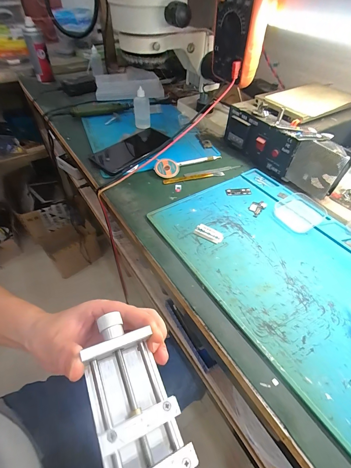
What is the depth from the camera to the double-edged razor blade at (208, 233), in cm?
36.2
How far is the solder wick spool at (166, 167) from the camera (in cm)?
46.8
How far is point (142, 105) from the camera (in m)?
0.552
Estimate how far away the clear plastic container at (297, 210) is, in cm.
39.0
